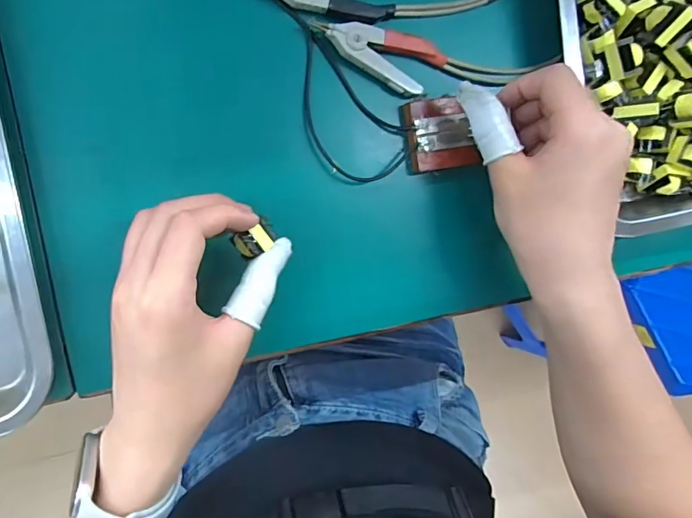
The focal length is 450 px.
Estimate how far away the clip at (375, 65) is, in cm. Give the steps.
Opposite edges: (315, 23), (423, 94)
True span ≈ 8.7 cm
Apparent span = √((423 − 315)² + (94 − 23)²) = 129 px
Depth = focal length × true span ÷ apparent span = 450 × 8.7 ÷ 129 = 30.3 cm
